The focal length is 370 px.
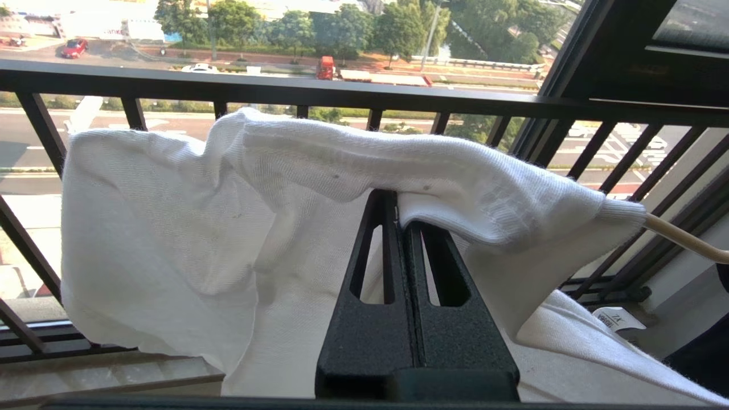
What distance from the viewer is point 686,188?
93.9 cm

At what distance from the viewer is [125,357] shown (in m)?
0.876

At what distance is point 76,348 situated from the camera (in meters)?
0.848

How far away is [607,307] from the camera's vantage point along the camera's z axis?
1.236 meters

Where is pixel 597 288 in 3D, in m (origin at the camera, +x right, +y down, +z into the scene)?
(0.779, 0.263, 1.258)

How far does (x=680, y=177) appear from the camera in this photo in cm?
92.3

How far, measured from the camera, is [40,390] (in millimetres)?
803

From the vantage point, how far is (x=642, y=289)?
1246 millimetres

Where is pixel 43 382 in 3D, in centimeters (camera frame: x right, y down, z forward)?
(-72.3, 38.1, 81.4)

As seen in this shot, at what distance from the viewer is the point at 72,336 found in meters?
0.851

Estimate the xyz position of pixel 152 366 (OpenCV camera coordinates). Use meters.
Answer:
(-0.514, 0.370, 0.874)

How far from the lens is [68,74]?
1.435 ft

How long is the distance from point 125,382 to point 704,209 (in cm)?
152.7

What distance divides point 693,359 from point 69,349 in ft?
4.503
